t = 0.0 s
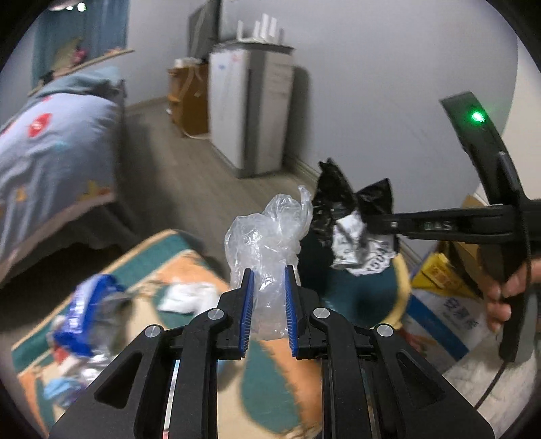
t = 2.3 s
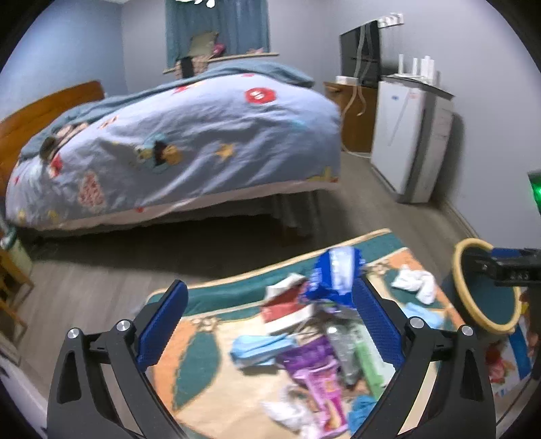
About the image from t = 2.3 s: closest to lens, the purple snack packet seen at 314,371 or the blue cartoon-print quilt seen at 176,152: purple snack packet
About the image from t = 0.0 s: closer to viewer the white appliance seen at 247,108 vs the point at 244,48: point at 244,48
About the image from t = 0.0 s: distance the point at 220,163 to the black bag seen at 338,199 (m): 0.897
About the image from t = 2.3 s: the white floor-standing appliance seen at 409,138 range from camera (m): 0.704
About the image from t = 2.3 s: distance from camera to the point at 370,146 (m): 1.316
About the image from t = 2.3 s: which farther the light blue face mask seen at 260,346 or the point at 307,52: point at 307,52
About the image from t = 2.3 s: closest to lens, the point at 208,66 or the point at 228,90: point at 228,90
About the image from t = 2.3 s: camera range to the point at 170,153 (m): 0.479
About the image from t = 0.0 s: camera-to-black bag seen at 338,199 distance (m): 0.216
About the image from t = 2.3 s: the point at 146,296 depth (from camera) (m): 0.563
